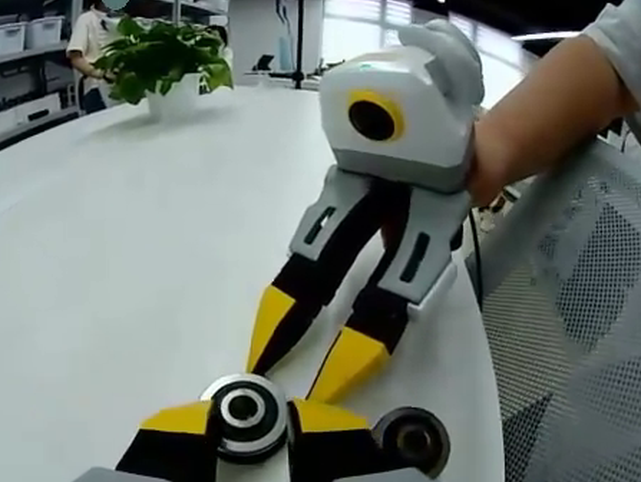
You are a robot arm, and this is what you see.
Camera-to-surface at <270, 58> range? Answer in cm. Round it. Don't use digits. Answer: one hundred eighty-three centimetres
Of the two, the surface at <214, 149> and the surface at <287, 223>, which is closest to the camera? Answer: the surface at <287, 223>
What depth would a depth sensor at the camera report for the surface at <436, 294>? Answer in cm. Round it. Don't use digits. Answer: thirteen centimetres
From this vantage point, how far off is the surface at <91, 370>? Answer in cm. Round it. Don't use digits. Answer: twelve centimetres
